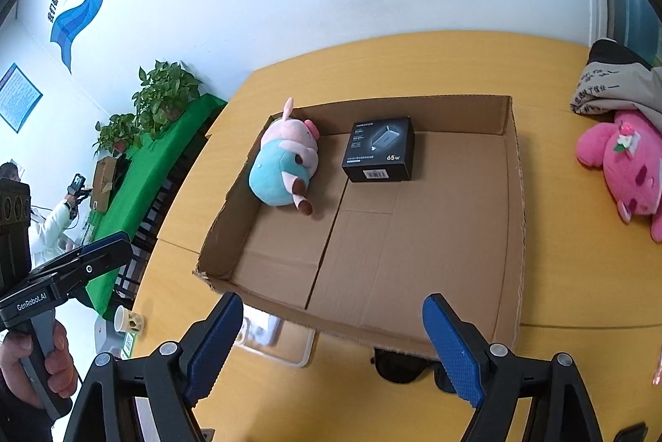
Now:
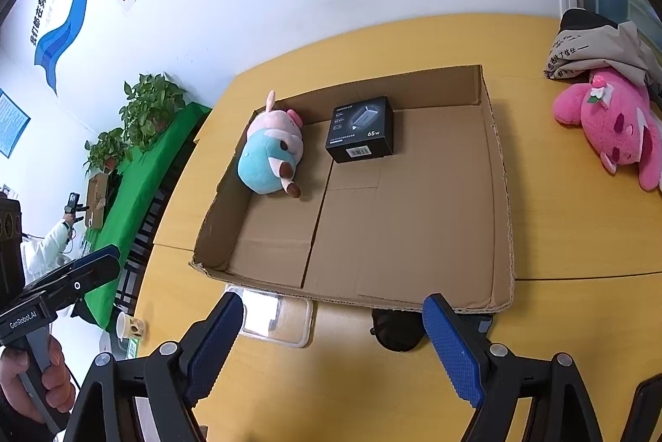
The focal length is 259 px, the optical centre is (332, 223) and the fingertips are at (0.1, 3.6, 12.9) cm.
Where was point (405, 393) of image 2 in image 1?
[398, 420]
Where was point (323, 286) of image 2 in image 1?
[328, 310]
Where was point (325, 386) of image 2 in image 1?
[322, 406]
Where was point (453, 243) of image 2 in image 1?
[463, 281]
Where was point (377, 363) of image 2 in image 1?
[375, 389]
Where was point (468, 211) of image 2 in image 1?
[481, 250]
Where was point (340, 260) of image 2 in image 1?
[346, 286]
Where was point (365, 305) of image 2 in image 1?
[368, 340]
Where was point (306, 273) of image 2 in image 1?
[311, 294]
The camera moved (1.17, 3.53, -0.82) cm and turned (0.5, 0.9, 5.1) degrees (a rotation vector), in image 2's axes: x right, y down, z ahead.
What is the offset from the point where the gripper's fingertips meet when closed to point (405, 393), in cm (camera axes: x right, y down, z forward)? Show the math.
Match in image 1: (398, 420)
Lens distortion: too large to triangulate
Depth ≈ 24.1 cm
Right of the camera ≈ 8.3 cm
Down from the camera ≈ 19.3 cm
Offset = (right, down, depth) - fingertips = (8.3, 19.3, 24.1) - (0.1, 3.6, 12.9) = (8.2, 15.7, 11.2) cm
Would closing now pinch that exact spot? no
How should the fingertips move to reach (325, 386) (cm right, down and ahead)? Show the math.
Match in image 1: (322, 406)
Lens distortion: too large to triangulate
Depth ≈ 28.4 cm
Right of the camera ≈ -0.9 cm
Down from the camera ≈ 20.7 cm
Offset = (right, down, depth) - fingertips = (-0.9, 20.7, 28.4) - (0.1, 3.6, 12.9) = (-1.0, 17.1, 15.5) cm
Would closing now pinch that exact spot? no
